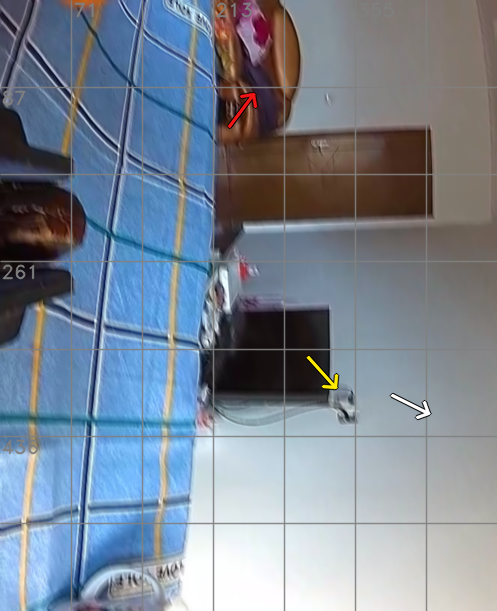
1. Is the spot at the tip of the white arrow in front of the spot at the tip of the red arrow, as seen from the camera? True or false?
True.
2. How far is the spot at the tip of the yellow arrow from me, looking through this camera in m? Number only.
1.82
